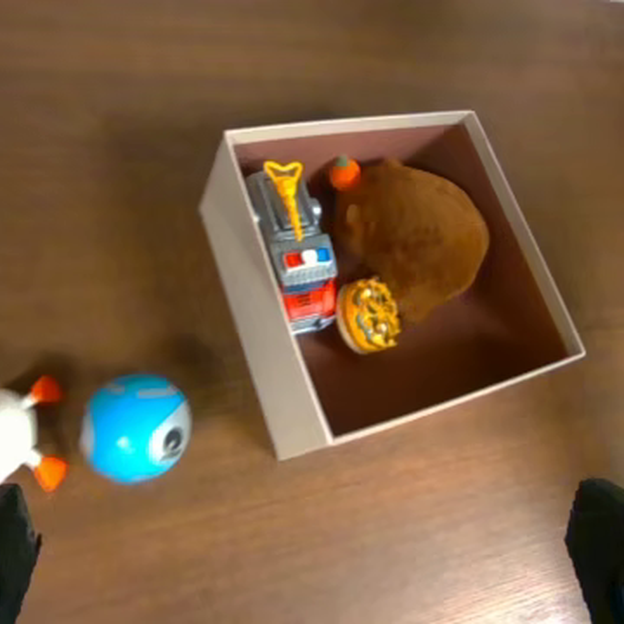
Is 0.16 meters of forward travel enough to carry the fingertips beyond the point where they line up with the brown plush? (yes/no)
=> No.
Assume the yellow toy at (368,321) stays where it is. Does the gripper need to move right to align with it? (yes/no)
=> Yes.
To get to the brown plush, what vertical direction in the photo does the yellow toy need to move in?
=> Up.
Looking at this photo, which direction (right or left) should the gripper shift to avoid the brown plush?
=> Left.
